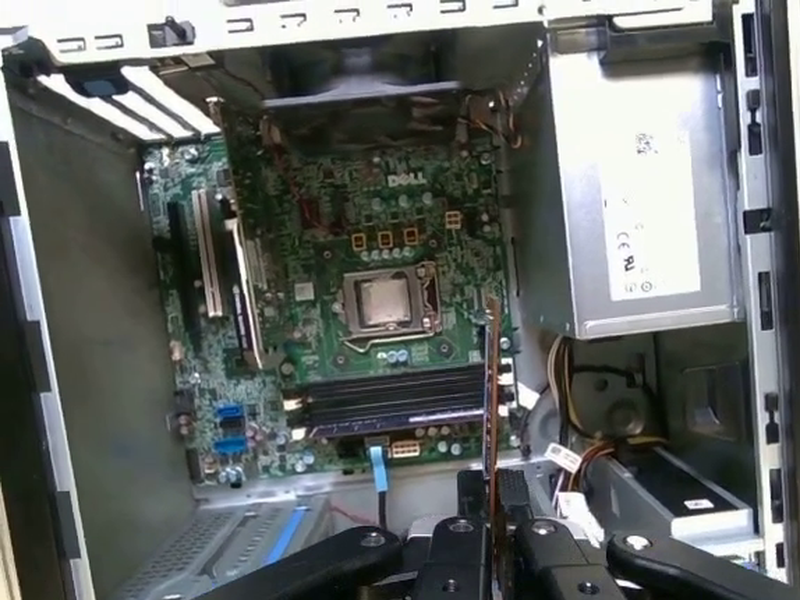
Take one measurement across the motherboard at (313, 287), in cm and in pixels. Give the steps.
Physical span ~ 24.5 cm
Opposite edges: (163, 303), (505, 267)
Span in pixels = sqrt((505 - 163)**2 + (303 - 267)**2) = 344 px
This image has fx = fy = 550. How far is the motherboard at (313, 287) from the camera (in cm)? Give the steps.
Depth = focal length * physical span / span in pixels = 550 * 24.5 / 344 = 39.2 cm
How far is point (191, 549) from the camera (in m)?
0.336
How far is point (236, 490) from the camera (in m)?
0.412
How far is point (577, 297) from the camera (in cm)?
25.5
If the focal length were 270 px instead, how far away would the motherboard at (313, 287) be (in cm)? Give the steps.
Depth = focal length * physical span / span in pixels = 270 * 24.5 / 344 = 19.2 cm
